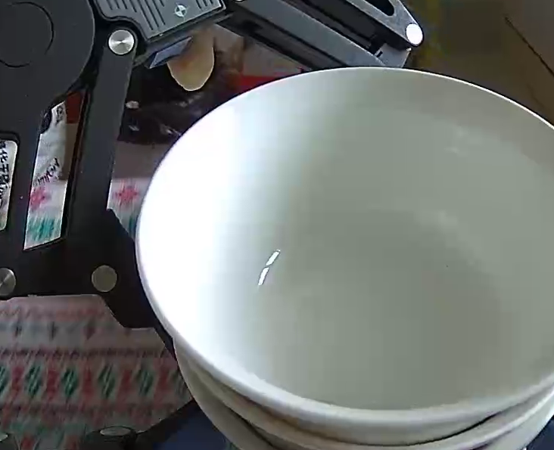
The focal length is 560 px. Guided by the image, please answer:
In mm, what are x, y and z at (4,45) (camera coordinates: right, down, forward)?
(-73, -47, 130)

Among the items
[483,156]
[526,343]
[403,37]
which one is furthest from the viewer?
[403,37]

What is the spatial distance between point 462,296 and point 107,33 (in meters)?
0.12

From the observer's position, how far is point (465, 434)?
8.8 cm

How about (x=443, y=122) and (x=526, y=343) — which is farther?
(x=443, y=122)

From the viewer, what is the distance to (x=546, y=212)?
0.417 ft

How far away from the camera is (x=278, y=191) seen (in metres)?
0.15

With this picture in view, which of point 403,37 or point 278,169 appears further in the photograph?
point 403,37

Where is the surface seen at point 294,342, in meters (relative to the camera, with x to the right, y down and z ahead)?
(0.004, 0.029, 0.139)

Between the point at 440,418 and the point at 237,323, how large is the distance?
0.214 ft

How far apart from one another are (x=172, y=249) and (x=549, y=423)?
0.09 meters

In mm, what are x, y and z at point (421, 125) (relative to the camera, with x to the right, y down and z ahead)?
(38, -27, 147)

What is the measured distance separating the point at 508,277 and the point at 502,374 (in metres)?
0.03

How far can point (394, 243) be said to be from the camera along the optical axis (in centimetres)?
14.9

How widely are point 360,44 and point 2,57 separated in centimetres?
11.9

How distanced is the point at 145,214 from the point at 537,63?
1.64 m

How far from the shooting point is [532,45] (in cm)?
151.4

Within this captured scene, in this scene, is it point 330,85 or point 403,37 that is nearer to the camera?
point 330,85

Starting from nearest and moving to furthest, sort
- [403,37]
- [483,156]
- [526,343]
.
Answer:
[526,343], [483,156], [403,37]

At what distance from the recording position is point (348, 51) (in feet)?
0.58

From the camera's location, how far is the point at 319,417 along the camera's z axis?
8.6 centimetres

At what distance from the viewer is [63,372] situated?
0.813ft

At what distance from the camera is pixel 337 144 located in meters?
0.15
